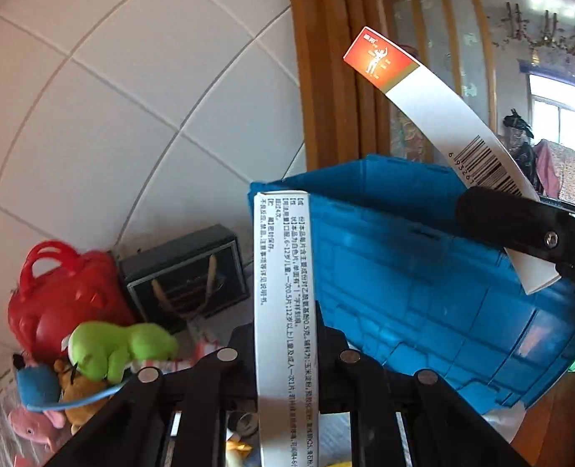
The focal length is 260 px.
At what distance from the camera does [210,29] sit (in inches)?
22.71

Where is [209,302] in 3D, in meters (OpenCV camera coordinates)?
(-0.181, 0.159, 0.562)

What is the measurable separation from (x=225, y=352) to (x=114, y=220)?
0.68m

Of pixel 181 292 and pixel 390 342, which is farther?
pixel 181 292

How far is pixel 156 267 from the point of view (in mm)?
471

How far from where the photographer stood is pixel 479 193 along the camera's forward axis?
7.1cm

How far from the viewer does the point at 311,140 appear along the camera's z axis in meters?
0.85

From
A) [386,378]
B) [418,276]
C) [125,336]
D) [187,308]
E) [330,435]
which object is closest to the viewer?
[386,378]

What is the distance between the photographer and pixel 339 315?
0.38 metres

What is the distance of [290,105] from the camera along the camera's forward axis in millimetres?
862

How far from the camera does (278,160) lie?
89.8 cm

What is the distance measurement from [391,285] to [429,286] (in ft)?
0.17

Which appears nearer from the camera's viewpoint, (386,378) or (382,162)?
(386,378)

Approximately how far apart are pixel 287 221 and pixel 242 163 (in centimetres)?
77.6

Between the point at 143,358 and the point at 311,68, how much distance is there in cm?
91.0

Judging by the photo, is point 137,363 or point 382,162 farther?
point 382,162

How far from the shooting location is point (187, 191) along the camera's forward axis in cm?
71.2

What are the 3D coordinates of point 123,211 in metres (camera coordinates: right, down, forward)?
(-0.444, -0.064, 0.594)

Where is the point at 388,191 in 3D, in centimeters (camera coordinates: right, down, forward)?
(27.5, -11.4, 65.6)

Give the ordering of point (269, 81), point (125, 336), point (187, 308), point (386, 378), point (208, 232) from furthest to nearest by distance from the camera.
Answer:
point (269, 81) > point (208, 232) > point (187, 308) > point (125, 336) > point (386, 378)

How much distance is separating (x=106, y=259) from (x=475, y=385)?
65.1cm

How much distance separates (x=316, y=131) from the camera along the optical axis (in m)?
0.83

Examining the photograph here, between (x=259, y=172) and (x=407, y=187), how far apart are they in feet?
1.59
